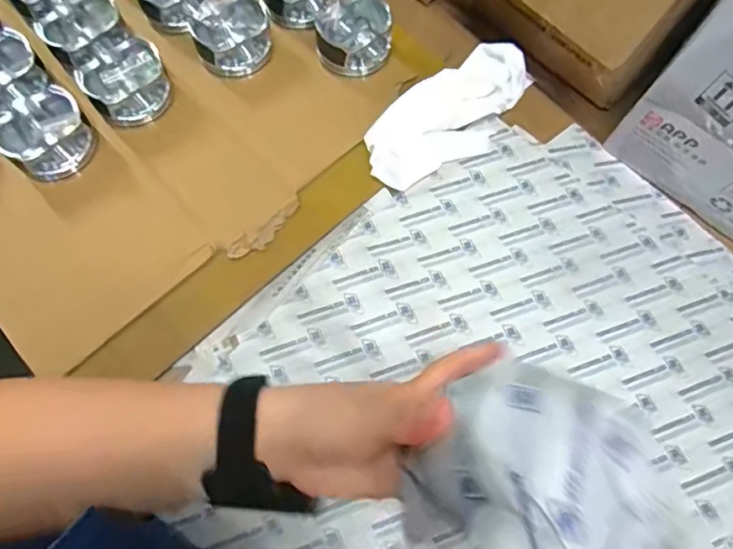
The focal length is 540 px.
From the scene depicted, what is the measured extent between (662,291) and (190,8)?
556mm

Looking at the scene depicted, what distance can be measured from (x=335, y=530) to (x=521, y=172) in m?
0.378

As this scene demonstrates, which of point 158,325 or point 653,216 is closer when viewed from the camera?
point 158,325

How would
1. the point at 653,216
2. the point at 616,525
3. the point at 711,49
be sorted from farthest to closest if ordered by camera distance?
the point at 653,216, the point at 711,49, the point at 616,525

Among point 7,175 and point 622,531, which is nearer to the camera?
point 622,531

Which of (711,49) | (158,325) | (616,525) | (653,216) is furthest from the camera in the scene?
(653,216)

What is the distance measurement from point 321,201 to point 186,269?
14.6 centimetres

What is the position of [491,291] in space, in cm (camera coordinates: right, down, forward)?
(11.7, 1.6, 51.5)

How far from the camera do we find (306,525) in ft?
1.443

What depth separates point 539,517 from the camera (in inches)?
8.38

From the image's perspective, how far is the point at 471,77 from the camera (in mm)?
562

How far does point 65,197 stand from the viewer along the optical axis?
21.17 inches

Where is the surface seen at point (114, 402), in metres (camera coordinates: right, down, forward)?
(-0.136, 0.069, 0.293)

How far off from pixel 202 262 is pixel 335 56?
253mm

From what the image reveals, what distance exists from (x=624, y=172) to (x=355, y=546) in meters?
0.443

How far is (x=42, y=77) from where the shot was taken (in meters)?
0.554

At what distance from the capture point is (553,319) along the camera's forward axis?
509mm

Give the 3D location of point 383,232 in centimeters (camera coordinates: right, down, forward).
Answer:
(1.7, -4.1, 52.8)

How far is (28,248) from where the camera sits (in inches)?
20.71

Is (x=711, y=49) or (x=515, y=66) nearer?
(x=711, y=49)

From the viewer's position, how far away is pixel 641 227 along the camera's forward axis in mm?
542

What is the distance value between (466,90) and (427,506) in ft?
1.379

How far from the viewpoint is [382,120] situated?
550 millimetres
